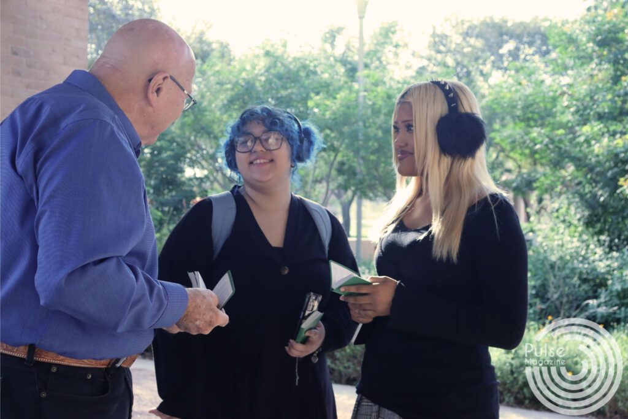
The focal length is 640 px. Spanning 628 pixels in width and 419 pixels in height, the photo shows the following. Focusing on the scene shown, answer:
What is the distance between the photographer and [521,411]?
5.79m

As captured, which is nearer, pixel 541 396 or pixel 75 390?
pixel 75 390

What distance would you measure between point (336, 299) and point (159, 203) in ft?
31.8

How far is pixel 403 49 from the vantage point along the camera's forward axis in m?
19.5

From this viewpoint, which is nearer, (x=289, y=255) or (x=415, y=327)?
(x=415, y=327)

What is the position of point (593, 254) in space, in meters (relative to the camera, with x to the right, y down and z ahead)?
(4.17, 0.67, 9.55)

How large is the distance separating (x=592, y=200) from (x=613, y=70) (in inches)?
87.9

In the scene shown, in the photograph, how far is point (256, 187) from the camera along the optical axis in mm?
3062

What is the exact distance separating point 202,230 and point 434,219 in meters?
1.01

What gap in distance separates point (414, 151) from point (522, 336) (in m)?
0.87

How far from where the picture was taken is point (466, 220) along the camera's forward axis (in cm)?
241

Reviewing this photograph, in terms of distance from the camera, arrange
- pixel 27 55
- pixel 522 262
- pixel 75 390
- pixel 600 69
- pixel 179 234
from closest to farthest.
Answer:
1. pixel 75 390
2. pixel 522 262
3. pixel 179 234
4. pixel 27 55
5. pixel 600 69

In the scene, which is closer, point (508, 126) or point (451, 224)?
point (451, 224)

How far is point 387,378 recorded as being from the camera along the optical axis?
2.50m

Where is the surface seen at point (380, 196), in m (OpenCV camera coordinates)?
(1.41, -0.29, 13.59)

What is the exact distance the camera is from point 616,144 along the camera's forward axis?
9227mm

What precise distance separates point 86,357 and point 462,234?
1.38 meters

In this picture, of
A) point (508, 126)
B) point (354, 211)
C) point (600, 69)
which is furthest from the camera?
point (354, 211)

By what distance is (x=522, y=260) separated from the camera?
2322mm

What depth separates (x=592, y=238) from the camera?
10094 mm

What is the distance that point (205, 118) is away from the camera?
13547 mm

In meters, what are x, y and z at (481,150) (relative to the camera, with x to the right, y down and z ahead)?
(0.69, -0.24, 2.65)

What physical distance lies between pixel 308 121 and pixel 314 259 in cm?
85
